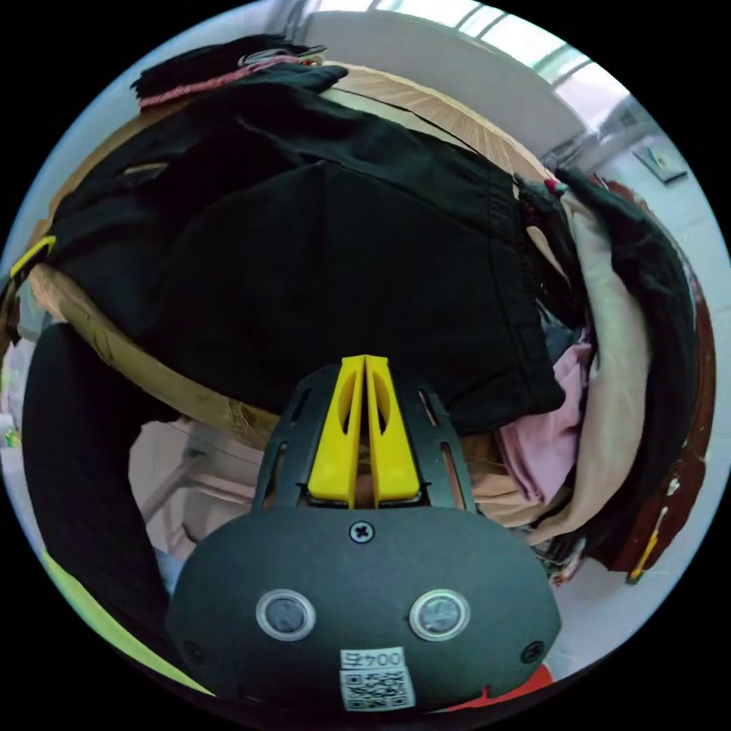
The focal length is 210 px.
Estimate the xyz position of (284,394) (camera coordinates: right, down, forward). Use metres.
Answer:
(-0.068, 0.019, 0.168)

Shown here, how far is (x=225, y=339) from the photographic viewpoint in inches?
6.09

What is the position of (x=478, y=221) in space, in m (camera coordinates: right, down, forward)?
(0.173, -0.230, 0.254)

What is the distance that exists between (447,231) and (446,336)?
153mm

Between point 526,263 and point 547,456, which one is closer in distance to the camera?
point 547,456

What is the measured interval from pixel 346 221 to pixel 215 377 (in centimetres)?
19.7

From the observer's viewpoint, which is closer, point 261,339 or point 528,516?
point 261,339

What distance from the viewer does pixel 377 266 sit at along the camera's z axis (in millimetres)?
195

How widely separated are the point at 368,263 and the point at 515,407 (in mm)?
213

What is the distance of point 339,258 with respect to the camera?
0.601 ft

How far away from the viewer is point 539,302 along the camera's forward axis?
0.282m

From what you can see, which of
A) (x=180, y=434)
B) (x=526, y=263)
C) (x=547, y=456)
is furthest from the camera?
(x=180, y=434)

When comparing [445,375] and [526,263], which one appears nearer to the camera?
[445,375]

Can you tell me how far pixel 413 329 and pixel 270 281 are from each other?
137 millimetres

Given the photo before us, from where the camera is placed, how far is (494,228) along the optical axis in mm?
260

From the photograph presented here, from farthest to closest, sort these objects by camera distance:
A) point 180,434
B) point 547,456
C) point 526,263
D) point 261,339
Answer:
point 180,434, point 526,263, point 547,456, point 261,339

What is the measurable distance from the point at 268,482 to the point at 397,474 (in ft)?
0.143

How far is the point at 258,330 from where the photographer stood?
6.31 inches

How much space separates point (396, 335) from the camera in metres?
0.194

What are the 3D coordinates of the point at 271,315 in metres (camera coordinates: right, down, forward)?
(-0.079, -0.046, 0.163)

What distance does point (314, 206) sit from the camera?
0.175 metres

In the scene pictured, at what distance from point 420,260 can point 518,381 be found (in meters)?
0.175

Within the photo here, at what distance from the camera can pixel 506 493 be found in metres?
0.319
